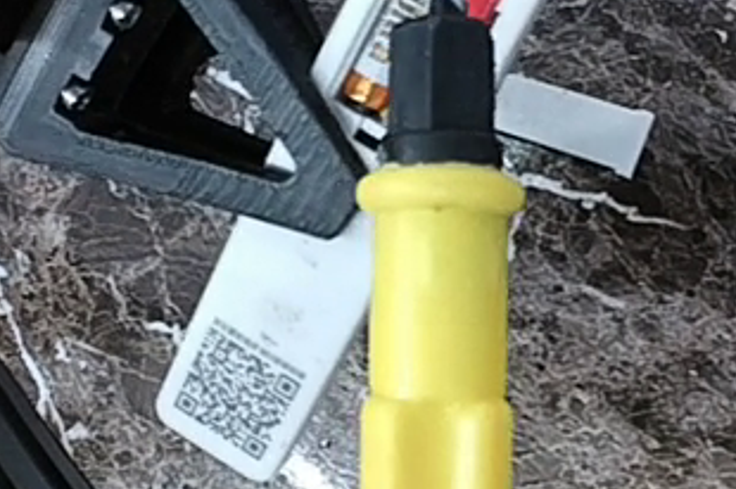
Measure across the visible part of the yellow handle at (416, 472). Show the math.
Real span ≈ 1.6 cm
Edges: (364, 472), (511, 472)
Span in the image = 511 - 364 = 147 px
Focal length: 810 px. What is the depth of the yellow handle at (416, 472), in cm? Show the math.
Depth = focal length * real span / span in the image = 810 * 1.6 / 147 = 8.8 cm
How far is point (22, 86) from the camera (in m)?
0.156
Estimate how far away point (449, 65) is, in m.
0.084
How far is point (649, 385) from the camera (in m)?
0.271
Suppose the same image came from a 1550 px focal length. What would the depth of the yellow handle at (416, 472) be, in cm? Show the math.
Depth = focal length * real span / span in the image = 1550 * 1.6 / 147 = 16.9 cm
